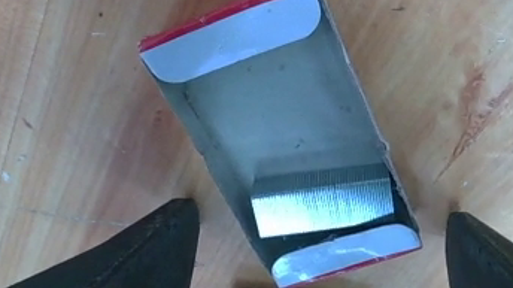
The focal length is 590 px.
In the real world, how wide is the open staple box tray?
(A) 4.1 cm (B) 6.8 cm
A
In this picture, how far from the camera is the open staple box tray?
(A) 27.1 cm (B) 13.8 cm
B
